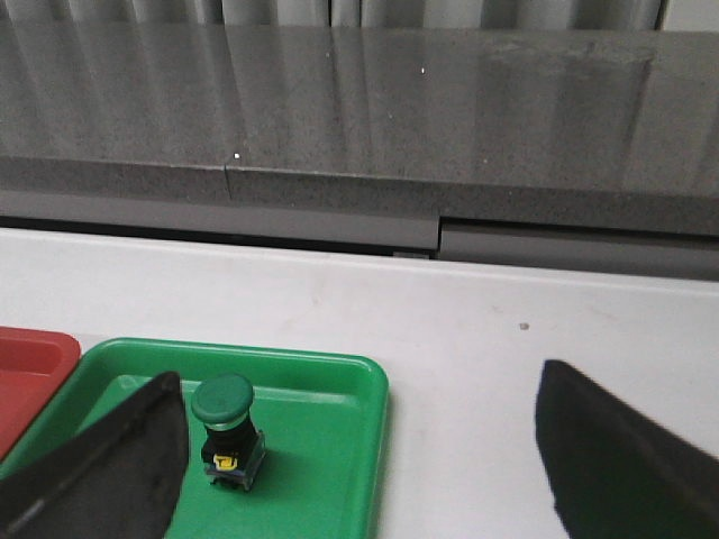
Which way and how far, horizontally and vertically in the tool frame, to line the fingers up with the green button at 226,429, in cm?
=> 8.5 centimetres left, then 15.5 centimetres down
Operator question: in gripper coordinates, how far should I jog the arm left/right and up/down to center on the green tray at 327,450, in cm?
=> 2.4 centimetres left, then 20.7 centimetres down
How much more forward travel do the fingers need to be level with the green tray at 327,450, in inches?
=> ~9.3 inches
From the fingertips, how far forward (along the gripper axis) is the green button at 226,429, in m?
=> ~0.193 metres
